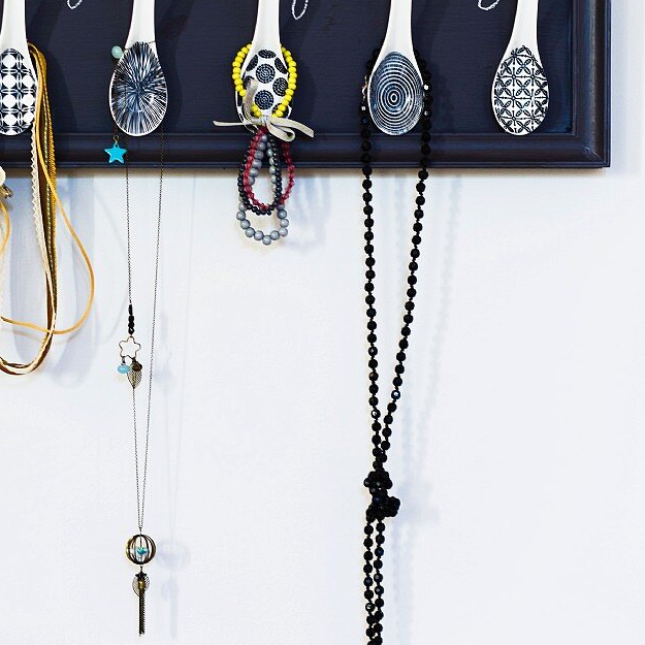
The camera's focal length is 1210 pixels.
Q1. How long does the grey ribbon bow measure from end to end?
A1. 0.074 m

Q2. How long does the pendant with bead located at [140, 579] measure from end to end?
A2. 0.078 m

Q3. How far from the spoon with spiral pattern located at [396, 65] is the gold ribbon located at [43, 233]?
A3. 0.300 m

